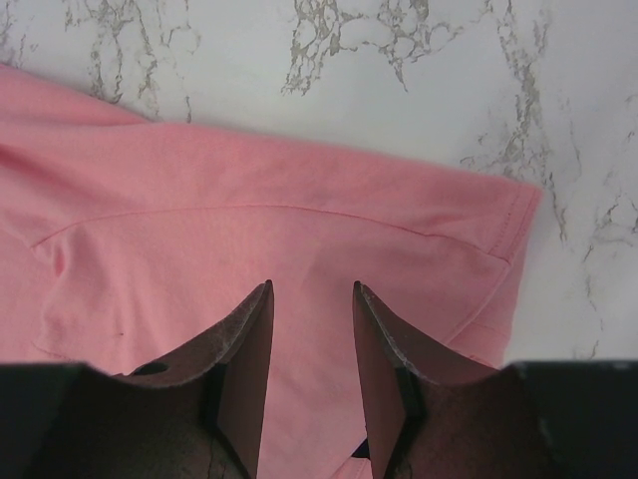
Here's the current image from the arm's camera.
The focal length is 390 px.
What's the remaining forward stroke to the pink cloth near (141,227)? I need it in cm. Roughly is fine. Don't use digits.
Five centimetres
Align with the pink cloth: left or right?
Left
